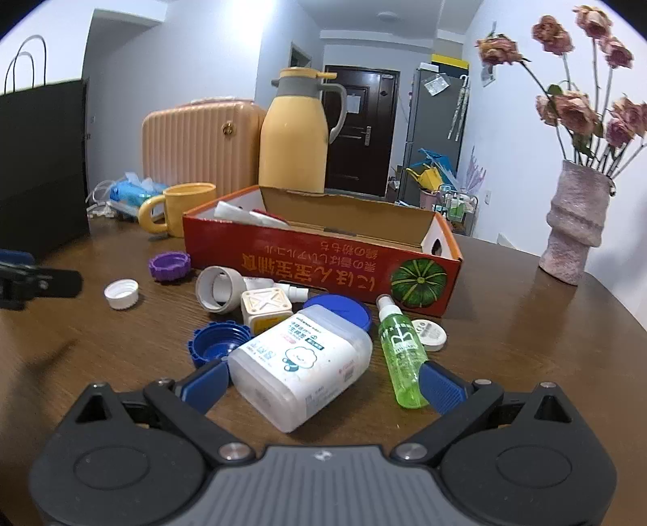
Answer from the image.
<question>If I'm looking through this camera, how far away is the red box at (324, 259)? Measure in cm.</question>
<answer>About 31.8 cm</answer>
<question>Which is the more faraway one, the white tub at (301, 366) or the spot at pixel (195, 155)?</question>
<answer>The spot at pixel (195, 155)</answer>
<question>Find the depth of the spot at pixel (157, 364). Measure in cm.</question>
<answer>About 21.8 cm</answer>
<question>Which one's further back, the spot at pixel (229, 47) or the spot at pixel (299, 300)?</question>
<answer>The spot at pixel (229, 47)</answer>
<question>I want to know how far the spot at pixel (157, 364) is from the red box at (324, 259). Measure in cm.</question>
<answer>About 19.5 cm</answer>
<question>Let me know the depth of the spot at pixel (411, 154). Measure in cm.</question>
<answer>About 272.0 cm</answer>
